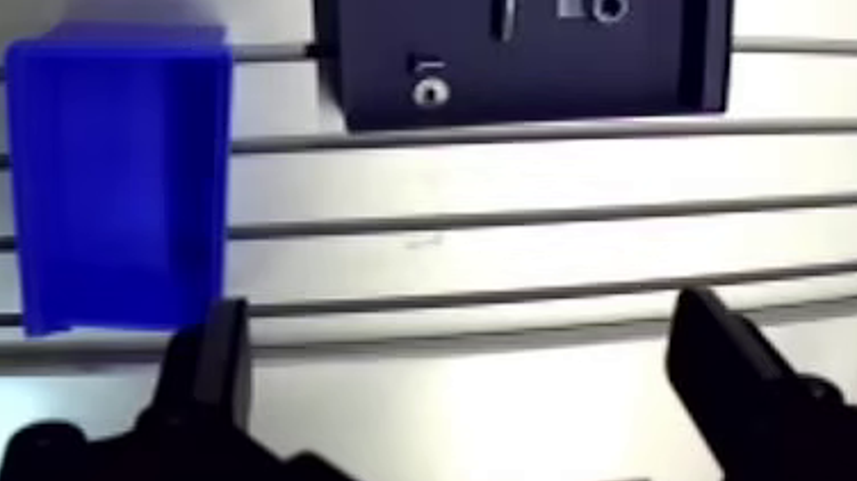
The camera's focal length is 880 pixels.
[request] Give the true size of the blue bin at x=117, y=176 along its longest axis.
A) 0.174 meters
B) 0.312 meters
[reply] A) 0.174 meters
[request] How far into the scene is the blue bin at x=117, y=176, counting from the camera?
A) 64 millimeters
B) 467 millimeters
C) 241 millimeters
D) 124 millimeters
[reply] B) 467 millimeters
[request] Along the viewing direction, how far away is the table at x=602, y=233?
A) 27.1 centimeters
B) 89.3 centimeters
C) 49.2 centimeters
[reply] C) 49.2 centimeters
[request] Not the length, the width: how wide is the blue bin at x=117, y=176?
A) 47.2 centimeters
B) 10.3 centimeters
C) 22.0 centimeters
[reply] B) 10.3 centimeters
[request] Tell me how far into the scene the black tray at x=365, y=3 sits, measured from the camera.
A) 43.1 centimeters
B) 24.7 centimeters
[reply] A) 43.1 centimeters
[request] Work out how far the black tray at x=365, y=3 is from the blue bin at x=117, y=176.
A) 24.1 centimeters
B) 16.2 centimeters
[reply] B) 16.2 centimeters
